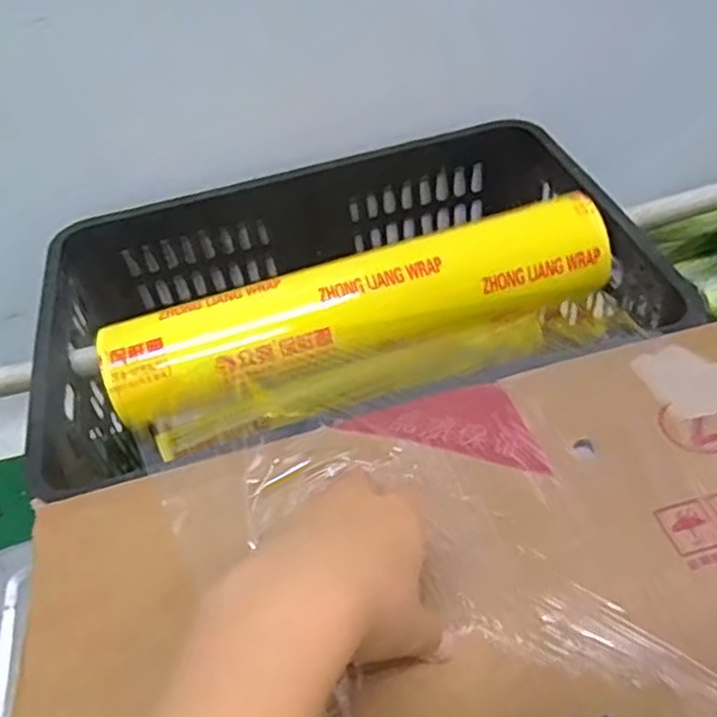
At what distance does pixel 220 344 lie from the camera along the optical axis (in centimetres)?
56.9

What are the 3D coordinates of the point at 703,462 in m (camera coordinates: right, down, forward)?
(0.195, 0.059, 0.403)

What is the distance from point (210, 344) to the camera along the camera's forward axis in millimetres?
568

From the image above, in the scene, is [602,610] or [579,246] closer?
[602,610]

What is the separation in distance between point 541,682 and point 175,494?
8.85 inches

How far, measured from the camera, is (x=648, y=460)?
407 millimetres

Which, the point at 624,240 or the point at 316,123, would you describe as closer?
the point at 624,240

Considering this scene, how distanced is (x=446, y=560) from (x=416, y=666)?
0.057 metres

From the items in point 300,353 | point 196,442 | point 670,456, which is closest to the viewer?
point 670,456

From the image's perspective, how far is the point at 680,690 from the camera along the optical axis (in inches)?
12.68

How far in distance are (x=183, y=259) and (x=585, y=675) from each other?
56.1cm

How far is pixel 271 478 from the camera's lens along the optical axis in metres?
0.424

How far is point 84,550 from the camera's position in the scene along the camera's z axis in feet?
1.326

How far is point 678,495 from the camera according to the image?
0.390 meters

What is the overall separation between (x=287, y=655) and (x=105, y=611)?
0.656ft

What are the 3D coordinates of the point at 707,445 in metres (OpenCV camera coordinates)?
(0.202, 0.050, 0.413)

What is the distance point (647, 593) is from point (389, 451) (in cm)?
15.9

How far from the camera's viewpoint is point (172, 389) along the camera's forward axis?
572mm

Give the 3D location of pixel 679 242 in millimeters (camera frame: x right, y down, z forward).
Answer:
(391, -141, 867)

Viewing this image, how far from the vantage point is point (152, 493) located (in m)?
0.425

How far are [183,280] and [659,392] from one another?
1.647 ft

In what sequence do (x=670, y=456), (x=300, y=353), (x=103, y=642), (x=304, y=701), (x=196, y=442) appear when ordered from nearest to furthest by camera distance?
(x=304, y=701)
(x=103, y=642)
(x=670, y=456)
(x=300, y=353)
(x=196, y=442)
